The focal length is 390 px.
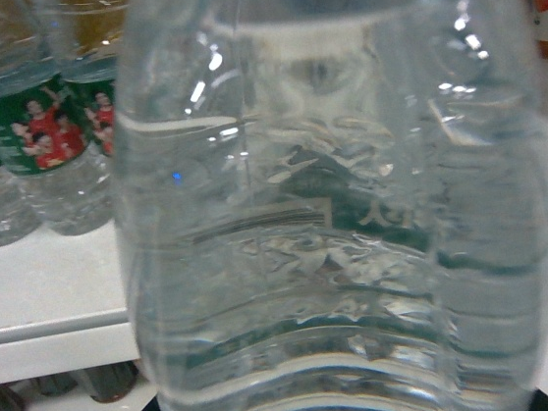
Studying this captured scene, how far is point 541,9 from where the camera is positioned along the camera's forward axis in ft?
1.473

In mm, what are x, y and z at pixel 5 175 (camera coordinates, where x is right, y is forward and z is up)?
(-196, 291, 22)

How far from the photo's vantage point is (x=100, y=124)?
25.6 cm

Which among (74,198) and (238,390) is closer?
(238,390)

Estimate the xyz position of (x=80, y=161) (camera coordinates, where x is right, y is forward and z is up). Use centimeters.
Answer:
(-13.5, 27.6, 3.1)

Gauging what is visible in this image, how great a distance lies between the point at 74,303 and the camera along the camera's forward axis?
0.277 meters

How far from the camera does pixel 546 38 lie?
46.1cm

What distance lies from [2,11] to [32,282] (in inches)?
7.31

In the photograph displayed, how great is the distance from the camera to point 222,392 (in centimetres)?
8.7

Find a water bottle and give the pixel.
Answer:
(330,212)

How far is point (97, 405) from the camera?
1.700ft

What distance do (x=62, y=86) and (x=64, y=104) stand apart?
0.011m

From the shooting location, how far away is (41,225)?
0.332 m

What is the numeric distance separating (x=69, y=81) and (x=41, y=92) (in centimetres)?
1.9

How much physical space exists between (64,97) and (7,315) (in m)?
0.156

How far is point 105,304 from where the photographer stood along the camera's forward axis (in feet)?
0.891

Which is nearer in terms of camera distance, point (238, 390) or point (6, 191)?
point (238, 390)
